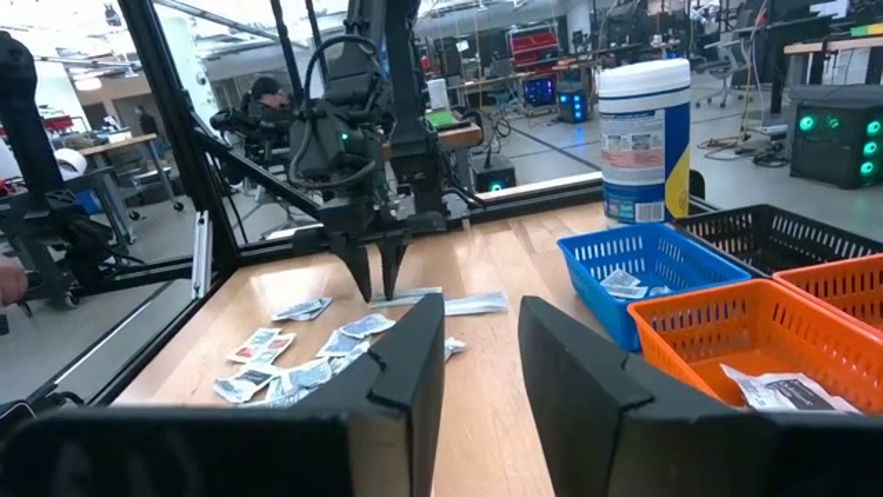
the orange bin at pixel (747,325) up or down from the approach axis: Down.
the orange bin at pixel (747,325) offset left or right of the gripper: Right by 9 inches.
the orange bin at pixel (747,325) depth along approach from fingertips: 9 inches.
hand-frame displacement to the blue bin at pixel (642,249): Right by 8 inches, down by 5 inches and forward by 15 inches.
